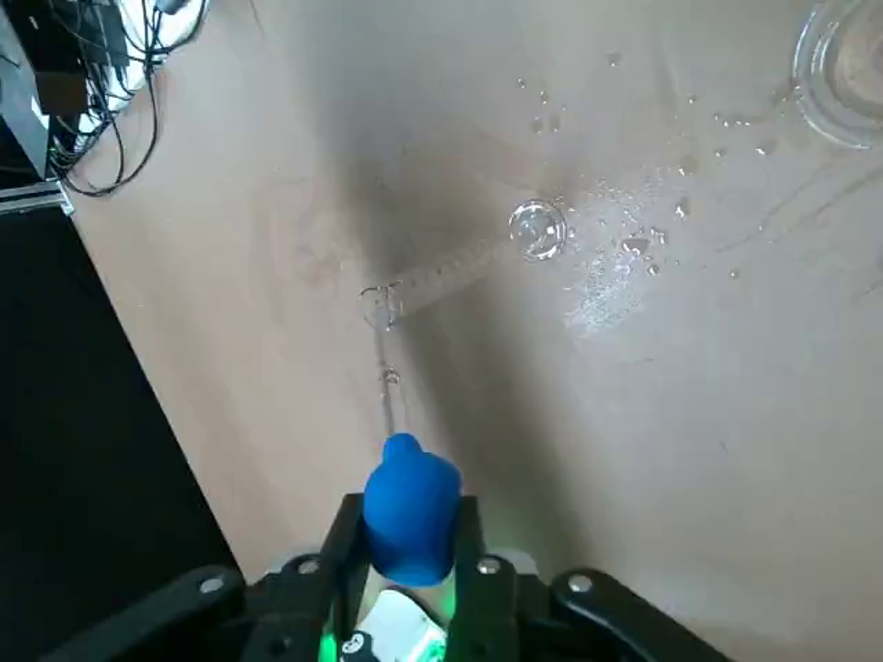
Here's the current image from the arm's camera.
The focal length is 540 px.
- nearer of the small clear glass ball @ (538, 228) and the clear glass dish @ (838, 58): The clear glass dish
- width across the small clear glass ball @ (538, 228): 5.8cm
